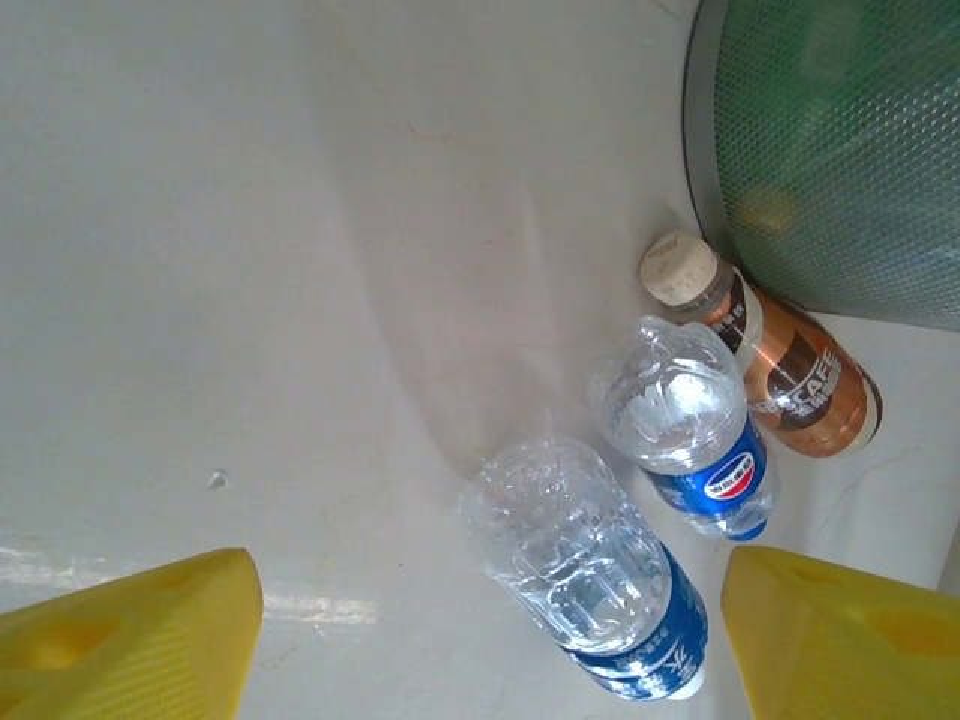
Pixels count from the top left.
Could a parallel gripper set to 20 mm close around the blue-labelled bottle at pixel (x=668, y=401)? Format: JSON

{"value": false}

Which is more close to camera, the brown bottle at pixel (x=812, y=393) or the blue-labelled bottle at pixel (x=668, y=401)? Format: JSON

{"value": "blue-labelled bottle"}

